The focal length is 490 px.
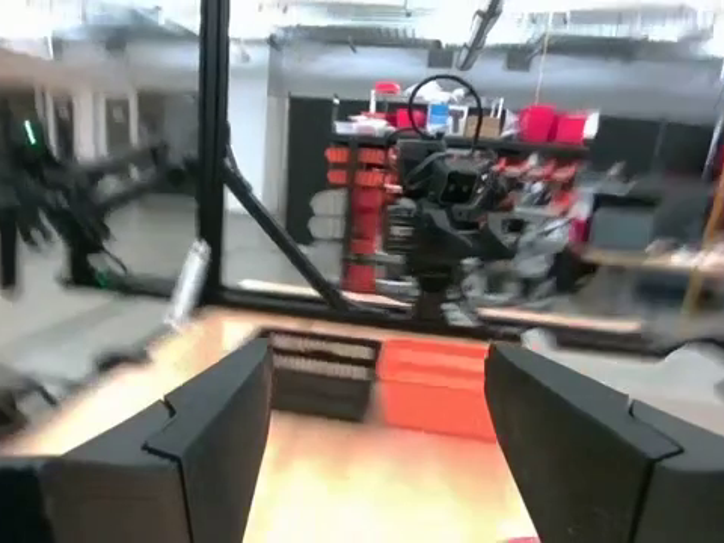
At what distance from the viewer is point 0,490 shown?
3.3cm

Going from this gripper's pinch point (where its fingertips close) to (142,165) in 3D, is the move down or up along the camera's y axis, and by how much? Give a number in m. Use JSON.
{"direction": "up", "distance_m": 0.194}

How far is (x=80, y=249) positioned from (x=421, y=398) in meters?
0.638

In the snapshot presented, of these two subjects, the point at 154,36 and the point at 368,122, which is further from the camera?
the point at 154,36

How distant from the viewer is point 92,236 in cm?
78.9

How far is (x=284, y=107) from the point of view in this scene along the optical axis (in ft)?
13.366

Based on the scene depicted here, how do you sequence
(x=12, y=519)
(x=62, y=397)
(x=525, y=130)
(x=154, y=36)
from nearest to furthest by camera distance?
1. (x=12, y=519)
2. (x=62, y=397)
3. (x=525, y=130)
4. (x=154, y=36)

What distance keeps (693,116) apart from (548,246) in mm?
2847

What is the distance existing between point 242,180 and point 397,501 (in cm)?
53.0

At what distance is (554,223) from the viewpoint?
2180 millimetres

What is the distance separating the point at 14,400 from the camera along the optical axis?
430 millimetres

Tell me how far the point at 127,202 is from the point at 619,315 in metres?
2.345

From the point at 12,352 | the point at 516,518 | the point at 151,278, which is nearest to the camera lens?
the point at 516,518

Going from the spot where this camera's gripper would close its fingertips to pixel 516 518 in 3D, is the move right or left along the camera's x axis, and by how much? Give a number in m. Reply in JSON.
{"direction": "right", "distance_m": 0.112}

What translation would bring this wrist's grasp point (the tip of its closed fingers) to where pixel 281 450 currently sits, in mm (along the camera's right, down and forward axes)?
(-74, 137, 310)

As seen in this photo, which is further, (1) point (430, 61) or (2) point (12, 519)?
(1) point (430, 61)

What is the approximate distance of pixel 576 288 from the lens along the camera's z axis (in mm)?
3320

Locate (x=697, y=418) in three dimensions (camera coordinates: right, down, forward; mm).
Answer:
(284, 125, 429)

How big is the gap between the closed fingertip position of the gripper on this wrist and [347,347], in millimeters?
456

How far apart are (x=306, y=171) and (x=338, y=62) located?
3.241 ft

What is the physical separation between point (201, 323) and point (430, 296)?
347 mm

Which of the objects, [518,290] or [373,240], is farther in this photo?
[373,240]

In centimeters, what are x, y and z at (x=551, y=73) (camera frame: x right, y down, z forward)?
(158.6, -167.2, 419.8)

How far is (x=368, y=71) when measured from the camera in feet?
13.564

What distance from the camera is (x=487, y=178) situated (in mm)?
629

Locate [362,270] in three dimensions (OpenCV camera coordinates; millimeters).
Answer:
(-2, -5, 2968)

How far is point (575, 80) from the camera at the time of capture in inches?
164.28
